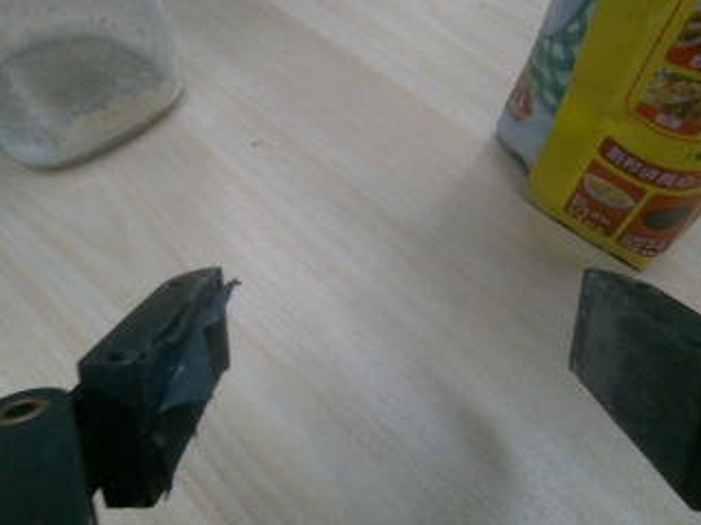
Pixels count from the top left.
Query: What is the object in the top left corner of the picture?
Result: It is a clear, see-through container, only partly in view.
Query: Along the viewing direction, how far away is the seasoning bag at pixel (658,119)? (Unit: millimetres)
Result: 114 mm
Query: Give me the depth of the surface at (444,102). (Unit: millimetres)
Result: 198 mm
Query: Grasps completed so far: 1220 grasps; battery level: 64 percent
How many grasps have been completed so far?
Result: So far, 1220 grasps have been completed.
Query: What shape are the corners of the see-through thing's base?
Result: Rounded
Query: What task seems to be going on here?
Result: An open gripper is held over a table, perhaps getting ready to pick something up.
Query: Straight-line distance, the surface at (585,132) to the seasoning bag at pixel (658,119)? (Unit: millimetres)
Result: 19 mm
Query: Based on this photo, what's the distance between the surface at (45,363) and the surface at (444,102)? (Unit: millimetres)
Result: 170 mm
